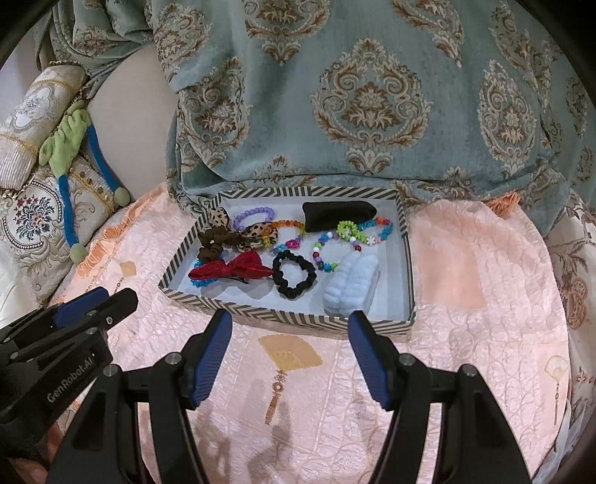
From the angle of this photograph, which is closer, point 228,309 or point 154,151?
point 228,309

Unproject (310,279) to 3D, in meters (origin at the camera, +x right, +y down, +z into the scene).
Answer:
(0.028, 0.030, 0.280)

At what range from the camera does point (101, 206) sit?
1.977 ft

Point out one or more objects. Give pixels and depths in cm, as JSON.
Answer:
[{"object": "black scrunchie", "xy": [293, 274], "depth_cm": 30.2}]

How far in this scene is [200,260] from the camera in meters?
0.330

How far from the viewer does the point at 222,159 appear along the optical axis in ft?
1.440

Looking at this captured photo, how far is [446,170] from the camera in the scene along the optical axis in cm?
31.3

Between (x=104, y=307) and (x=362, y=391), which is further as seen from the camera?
(x=362, y=391)

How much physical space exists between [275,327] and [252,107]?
1.213ft

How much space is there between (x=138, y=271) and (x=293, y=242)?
1.011 feet

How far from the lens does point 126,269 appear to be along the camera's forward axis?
39.1 centimetres

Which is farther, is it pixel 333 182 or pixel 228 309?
pixel 333 182

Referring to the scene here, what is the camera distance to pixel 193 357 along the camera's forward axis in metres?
0.077

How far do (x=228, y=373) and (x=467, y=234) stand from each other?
0.395 metres

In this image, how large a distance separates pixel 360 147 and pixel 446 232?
0.668 ft

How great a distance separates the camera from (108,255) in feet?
1.398

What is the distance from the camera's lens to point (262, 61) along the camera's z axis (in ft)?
0.964

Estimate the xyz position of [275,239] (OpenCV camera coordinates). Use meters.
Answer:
(-0.019, -0.023, 0.345)
